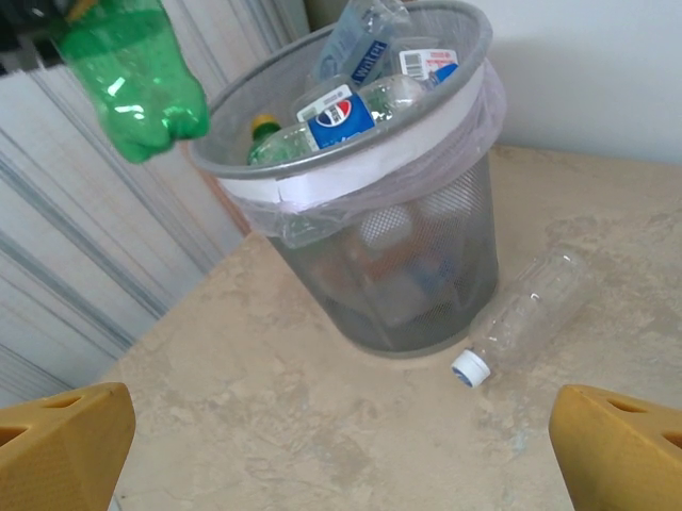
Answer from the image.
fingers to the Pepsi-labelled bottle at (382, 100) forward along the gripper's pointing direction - 0.311 m
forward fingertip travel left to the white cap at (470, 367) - 0.228 m
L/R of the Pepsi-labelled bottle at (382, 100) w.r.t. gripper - right
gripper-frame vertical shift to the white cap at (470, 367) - 0.194 m down
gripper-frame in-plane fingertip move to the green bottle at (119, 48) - 0.120 m to the left / 0.070 m up
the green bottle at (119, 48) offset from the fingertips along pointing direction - 0.178 m
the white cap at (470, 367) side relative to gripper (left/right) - right
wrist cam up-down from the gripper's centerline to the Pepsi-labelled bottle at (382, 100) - 0.028 m up
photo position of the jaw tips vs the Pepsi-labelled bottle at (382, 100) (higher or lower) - lower
